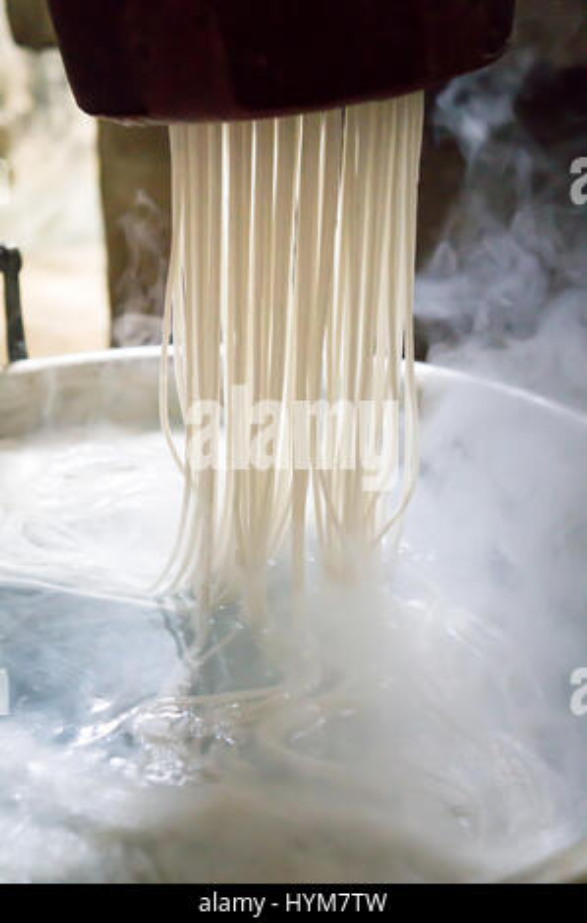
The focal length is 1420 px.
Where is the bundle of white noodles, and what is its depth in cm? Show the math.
Position in the image: (291, 336)
Endpoints: (260, 603), (311, 116)
Apparent size = sqrt((311 - 260)**2 + (603 - 116)**2) = 490 px
Actual size ~ 32.0 cm
Distance = focal length * actual size / apparent size = 1420 * 32.0 / 490 = 92.7 cm
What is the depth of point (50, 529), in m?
1.111
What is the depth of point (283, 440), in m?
0.962
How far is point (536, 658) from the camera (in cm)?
94.7
